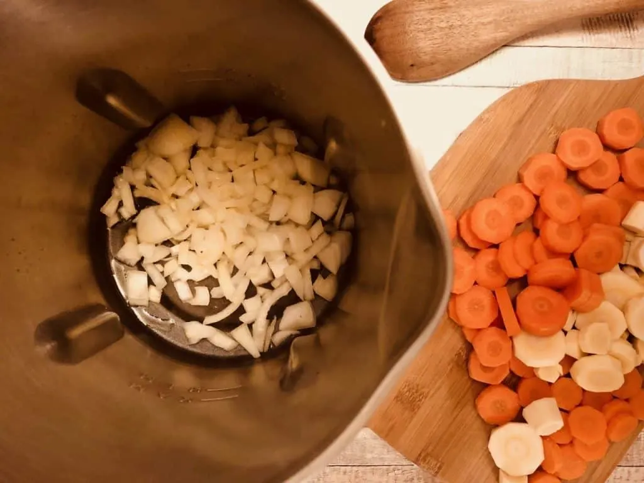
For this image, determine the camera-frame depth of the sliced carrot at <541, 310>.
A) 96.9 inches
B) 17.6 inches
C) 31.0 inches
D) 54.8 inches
B)
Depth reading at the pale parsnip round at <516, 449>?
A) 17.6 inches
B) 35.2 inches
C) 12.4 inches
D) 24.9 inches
A)
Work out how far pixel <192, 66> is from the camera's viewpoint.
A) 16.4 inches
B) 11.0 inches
A)
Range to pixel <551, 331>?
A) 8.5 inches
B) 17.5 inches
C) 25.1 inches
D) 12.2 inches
B)
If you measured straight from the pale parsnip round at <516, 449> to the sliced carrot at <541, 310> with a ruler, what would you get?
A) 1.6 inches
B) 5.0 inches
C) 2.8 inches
C)
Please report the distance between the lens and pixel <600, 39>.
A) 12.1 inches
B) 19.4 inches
B)
